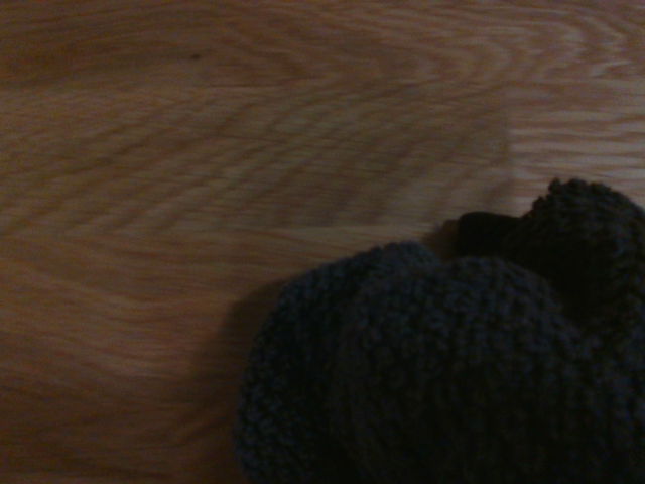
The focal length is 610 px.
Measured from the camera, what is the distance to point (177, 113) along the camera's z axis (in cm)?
19.8

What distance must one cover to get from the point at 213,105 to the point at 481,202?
0.091 meters

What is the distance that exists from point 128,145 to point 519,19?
140 mm

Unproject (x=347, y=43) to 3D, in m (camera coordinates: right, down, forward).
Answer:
(0.009, -0.068, 0.208)

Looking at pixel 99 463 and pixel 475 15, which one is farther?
pixel 475 15

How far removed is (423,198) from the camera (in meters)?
0.192

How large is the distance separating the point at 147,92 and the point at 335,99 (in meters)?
0.061

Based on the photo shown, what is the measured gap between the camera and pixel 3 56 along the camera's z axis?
0.202 meters

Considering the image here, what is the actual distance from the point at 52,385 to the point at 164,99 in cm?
9.4

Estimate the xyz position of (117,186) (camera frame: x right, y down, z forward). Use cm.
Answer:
(-6.4, -1.8, 19.1)

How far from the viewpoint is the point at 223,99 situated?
0.200 meters

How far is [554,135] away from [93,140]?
0.487ft

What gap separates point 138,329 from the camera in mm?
177

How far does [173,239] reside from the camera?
186mm

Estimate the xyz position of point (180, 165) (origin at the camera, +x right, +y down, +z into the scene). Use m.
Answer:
(-0.045, -0.025, 0.193)

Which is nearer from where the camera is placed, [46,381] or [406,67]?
[46,381]

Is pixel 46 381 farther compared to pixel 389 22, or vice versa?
pixel 389 22

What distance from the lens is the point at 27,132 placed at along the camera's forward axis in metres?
0.195

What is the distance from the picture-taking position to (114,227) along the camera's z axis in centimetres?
18.7

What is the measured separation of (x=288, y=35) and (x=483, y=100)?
6.9 cm

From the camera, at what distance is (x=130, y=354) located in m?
0.175
